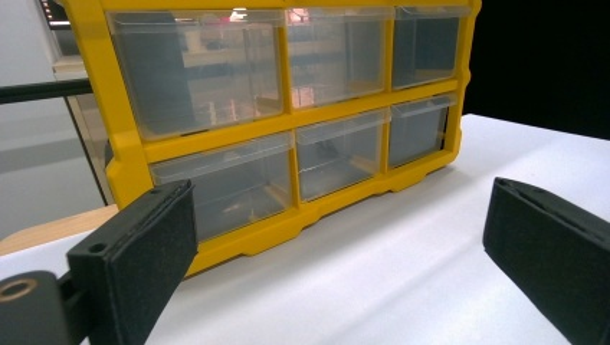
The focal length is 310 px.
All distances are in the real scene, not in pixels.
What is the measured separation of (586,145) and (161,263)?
63.2 cm

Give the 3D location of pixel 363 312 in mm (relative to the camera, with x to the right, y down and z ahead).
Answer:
(42, 100, 221)

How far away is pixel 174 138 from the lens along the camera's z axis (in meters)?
0.223

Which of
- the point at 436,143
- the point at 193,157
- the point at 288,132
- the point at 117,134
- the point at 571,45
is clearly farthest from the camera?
the point at 571,45

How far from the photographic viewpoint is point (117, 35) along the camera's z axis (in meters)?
0.186

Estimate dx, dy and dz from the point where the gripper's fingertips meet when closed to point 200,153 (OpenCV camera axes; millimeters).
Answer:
(-88, -21, 121)

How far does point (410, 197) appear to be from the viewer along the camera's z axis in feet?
1.201

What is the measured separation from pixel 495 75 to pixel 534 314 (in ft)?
3.338

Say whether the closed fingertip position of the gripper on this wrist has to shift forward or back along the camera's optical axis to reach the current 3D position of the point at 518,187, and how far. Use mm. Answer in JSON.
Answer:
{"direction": "back", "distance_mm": 31}

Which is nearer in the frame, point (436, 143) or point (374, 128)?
point (374, 128)

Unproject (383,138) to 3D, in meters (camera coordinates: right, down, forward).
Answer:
(0.089, -0.037, 0.349)

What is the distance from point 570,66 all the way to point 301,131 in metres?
0.978

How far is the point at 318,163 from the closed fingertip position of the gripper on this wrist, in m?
0.203

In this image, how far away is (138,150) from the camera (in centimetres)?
20.3

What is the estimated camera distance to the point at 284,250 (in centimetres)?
29.0

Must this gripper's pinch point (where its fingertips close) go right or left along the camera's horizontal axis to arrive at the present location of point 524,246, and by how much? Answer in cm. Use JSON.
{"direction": "right", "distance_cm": 4.5}

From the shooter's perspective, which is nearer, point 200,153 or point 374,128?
point 200,153

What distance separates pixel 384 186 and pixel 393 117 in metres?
0.081

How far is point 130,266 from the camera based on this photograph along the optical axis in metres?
0.062

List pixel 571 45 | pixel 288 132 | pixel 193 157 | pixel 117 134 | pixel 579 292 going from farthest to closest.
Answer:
pixel 571 45
pixel 288 132
pixel 193 157
pixel 117 134
pixel 579 292

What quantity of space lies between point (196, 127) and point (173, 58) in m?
0.049

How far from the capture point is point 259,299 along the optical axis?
23.7 centimetres

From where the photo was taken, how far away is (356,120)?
30.8cm

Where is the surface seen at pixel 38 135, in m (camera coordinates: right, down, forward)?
(-0.899, -0.123, 1.043)

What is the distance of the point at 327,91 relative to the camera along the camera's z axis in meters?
0.289

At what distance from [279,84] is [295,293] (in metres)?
0.169
